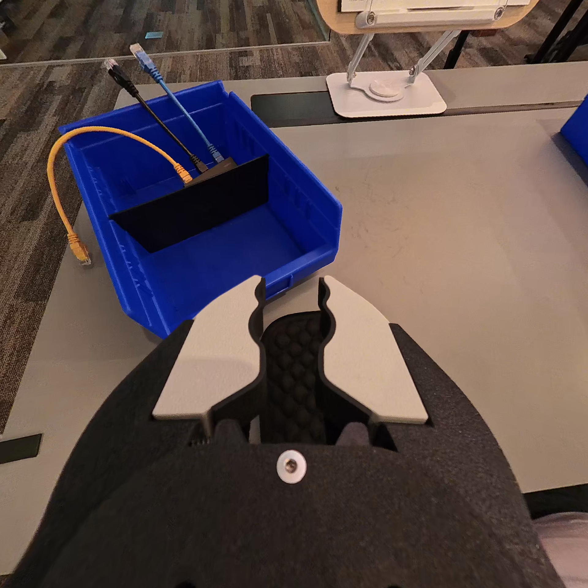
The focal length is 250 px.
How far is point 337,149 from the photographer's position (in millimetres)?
439

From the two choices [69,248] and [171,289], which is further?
[69,248]

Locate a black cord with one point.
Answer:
[152, 114]

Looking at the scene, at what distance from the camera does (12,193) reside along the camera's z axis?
140.7cm

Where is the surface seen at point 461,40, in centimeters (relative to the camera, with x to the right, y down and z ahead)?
(55.3, -83.8, 81.7)

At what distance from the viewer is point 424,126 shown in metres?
0.470

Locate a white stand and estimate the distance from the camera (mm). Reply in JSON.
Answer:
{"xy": [386, 95], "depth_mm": 497}

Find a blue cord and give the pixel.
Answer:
[178, 101]

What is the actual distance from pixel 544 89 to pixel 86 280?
0.934 m

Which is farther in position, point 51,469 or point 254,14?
point 254,14

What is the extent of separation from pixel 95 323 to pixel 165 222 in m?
0.146

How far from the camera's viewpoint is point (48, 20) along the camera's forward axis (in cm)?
247.9

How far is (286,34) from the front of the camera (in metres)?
2.292

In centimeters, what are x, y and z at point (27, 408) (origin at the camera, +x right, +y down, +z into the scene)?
(-27.5, 11.7, 25.4)

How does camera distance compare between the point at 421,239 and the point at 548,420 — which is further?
the point at 421,239

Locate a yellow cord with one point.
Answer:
(96, 129)

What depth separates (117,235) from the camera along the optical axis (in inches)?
10.03

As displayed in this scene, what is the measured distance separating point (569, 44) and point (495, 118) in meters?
2.227

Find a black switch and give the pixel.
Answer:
[219,170]

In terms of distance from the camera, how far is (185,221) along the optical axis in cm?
31.9

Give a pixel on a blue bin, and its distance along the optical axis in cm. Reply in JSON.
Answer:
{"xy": [324, 203], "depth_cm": 26.0}

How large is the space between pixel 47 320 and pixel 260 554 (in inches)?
15.21

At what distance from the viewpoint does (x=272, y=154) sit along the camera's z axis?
1.001 feet
